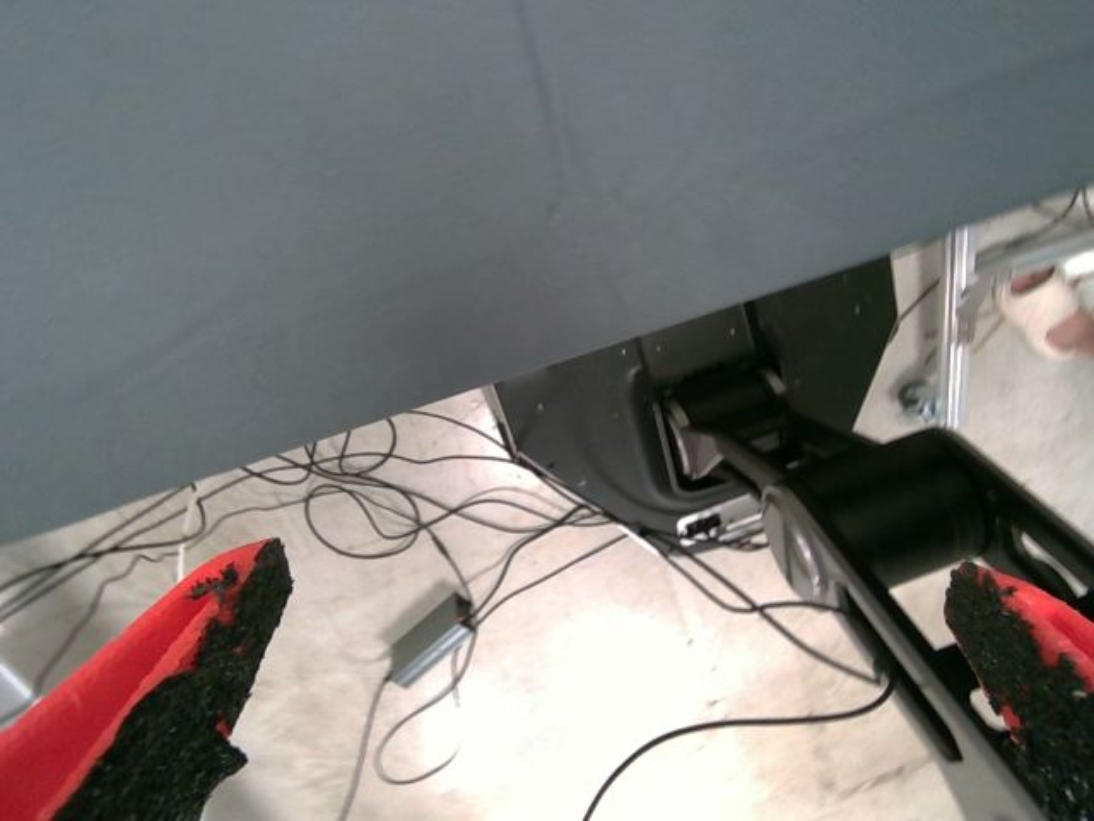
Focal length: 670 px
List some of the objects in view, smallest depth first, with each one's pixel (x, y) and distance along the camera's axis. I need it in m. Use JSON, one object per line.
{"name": "beige slipper", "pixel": [1035, 312], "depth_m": 1.368}
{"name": "gray power adapter", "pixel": [447, 626], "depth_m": 1.370}

